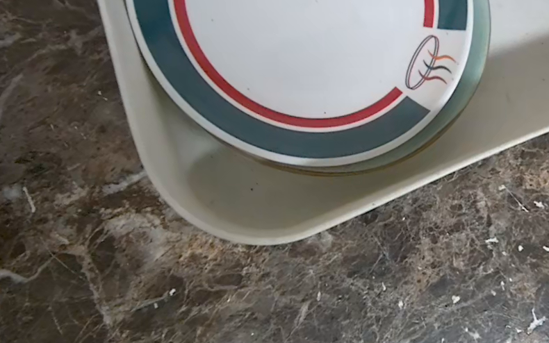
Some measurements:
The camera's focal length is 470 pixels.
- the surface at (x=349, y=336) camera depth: 258 millimetres
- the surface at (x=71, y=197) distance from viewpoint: 264 millimetres
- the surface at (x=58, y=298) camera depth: 259 millimetres
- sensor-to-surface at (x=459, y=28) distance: 245 millimetres
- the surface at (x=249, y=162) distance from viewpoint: 267 millimetres
